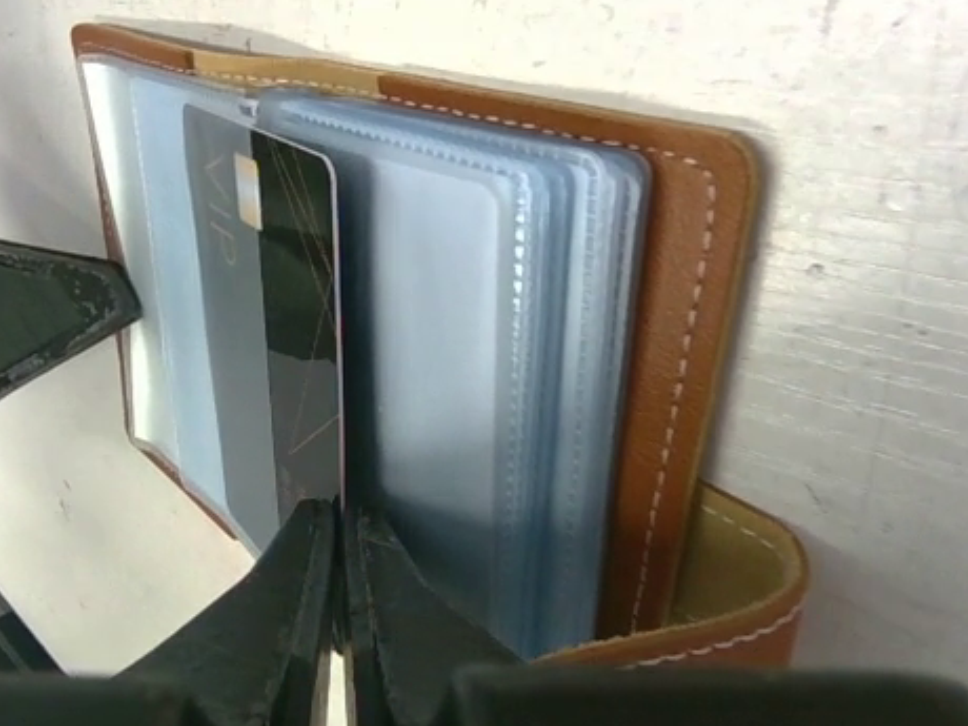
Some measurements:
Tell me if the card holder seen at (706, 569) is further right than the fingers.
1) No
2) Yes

2)

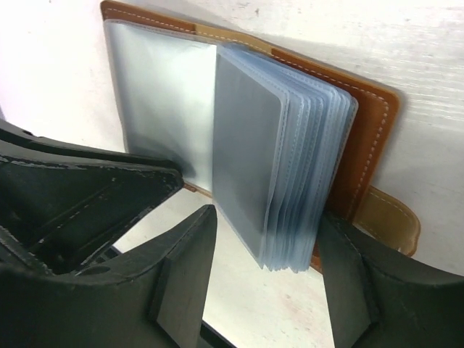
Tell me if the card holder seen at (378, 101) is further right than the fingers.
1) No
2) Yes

2)

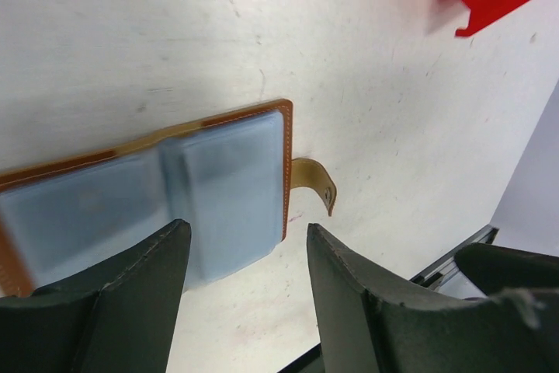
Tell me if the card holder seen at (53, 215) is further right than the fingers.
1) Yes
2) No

2)

